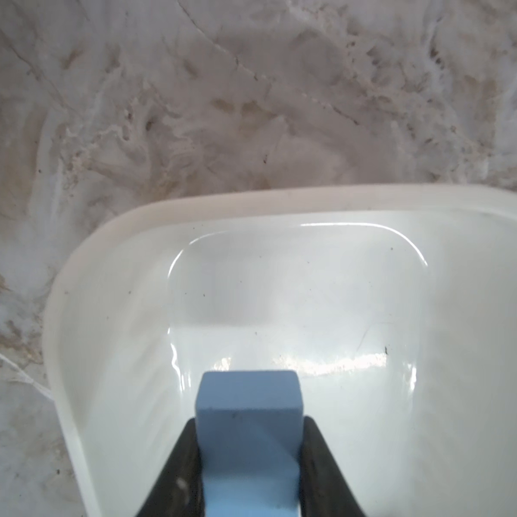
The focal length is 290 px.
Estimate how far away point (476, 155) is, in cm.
12.6
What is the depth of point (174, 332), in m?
0.153
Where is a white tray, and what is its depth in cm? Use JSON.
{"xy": [430, 298], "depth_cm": 14.2}
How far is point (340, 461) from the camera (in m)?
0.173
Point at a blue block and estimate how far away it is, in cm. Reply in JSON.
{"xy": [249, 404], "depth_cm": 7.6}
